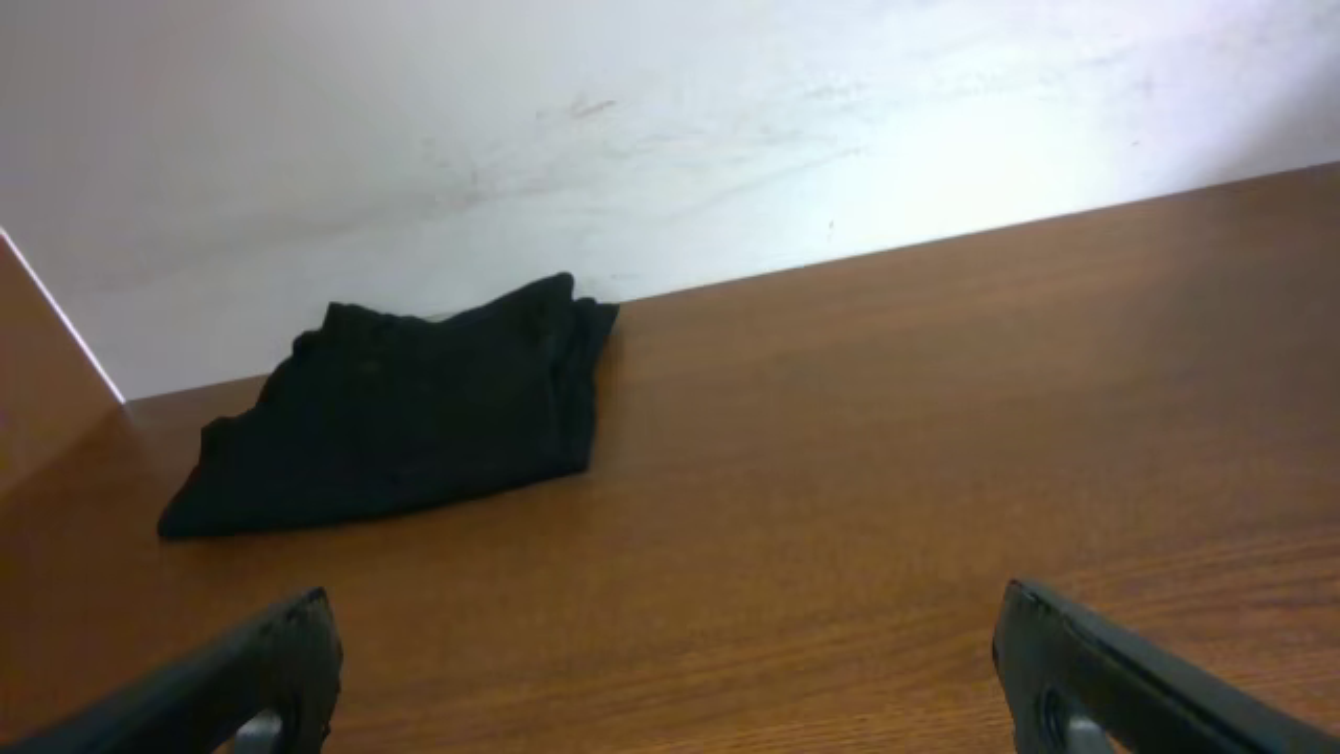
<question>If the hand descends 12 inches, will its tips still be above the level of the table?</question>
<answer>No.</answer>
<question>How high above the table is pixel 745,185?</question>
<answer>About 3.4 inches.</answer>
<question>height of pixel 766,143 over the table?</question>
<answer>About 4.6 inches.</answer>
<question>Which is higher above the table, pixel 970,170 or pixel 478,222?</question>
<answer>Pixel 478,222.</answer>
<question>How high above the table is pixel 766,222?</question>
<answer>About 1.9 inches.</answer>
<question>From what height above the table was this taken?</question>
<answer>About 9.9 inches.</answer>
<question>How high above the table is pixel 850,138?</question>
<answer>About 4.2 inches.</answer>
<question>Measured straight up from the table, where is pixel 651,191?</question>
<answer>About 3.8 inches.</answer>
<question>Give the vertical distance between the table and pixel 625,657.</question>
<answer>About 0.0 inches.</answer>
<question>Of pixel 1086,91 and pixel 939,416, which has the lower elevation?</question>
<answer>Pixel 939,416.</answer>
